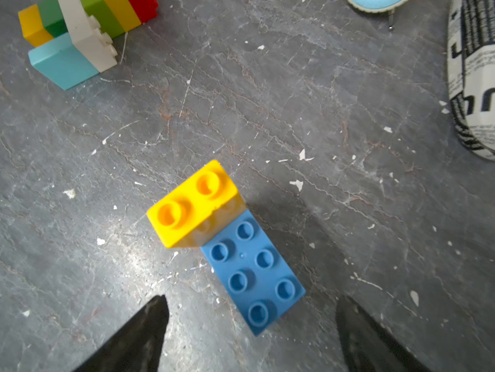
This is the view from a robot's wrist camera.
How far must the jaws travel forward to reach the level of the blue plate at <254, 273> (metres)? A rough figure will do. Something like 0.01m.
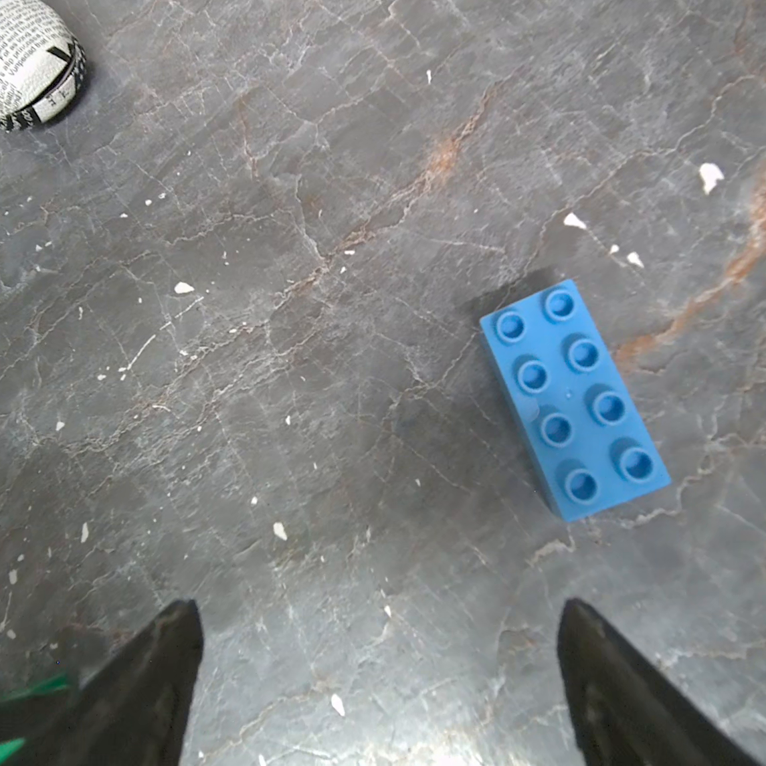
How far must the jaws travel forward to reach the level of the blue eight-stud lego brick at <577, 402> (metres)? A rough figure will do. Something like 0.05m.
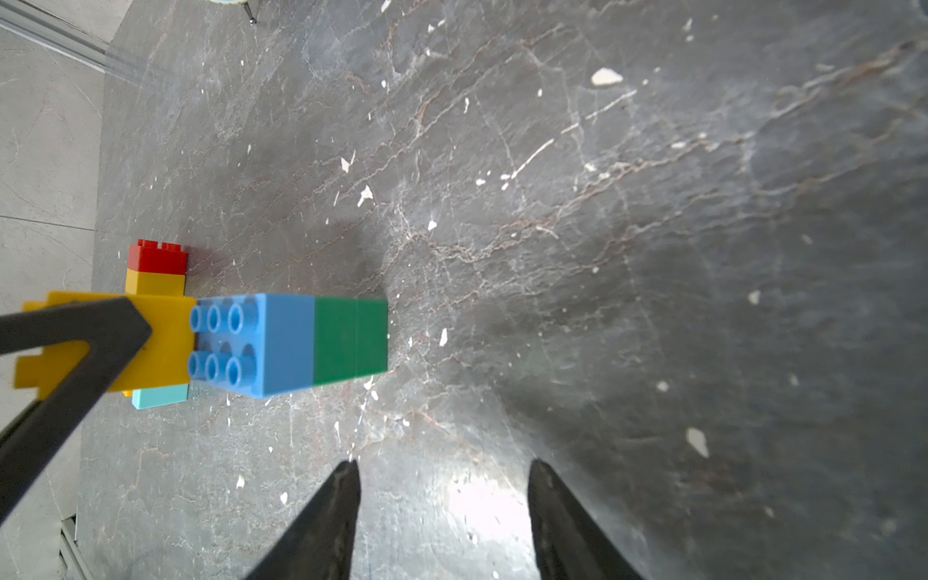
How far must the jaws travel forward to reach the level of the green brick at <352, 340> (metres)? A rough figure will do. Something like 0.05m.
